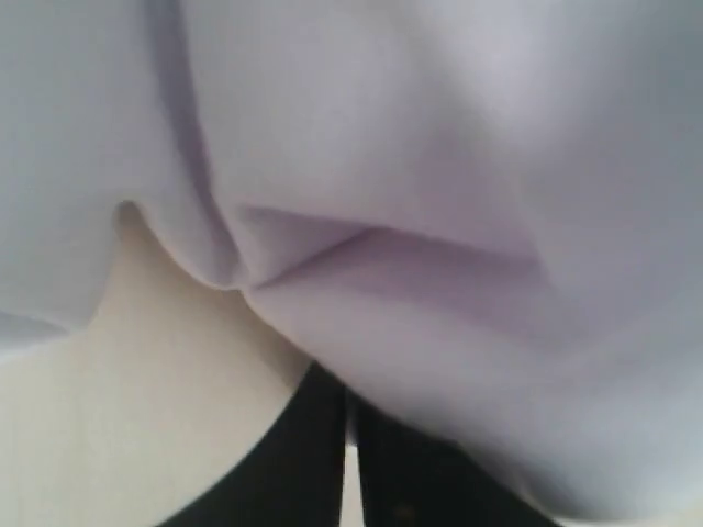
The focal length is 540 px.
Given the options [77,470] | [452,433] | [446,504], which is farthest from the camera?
[77,470]

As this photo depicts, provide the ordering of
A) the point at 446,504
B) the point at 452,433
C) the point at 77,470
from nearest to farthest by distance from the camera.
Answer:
the point at 446,504
the point at 452,433
the point at 77,470

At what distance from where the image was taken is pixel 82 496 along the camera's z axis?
0.375 ft

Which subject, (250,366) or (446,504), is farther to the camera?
(250,366)

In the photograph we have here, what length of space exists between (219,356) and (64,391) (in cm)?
3.3

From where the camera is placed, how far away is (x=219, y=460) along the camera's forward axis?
117 mm

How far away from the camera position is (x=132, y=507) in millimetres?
114

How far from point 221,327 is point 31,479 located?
4.9cm

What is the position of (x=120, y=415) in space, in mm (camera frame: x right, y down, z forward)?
(-49, 37, 117)

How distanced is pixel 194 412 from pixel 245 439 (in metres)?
0.012

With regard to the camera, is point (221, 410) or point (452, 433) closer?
point (452, 433)

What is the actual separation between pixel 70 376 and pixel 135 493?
0.093 feet

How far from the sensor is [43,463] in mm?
115

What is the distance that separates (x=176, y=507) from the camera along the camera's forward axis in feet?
0.377

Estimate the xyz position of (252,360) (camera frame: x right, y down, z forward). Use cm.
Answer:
(-2.2, 2.6, 12.0)

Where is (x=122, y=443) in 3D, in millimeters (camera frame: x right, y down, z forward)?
(-48, 43, 116)

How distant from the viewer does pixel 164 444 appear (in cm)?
11.7

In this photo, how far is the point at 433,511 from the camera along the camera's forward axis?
6.3 cm

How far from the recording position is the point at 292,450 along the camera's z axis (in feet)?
0.256

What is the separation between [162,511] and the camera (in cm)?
11.4

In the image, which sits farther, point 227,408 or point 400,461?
point 227,408
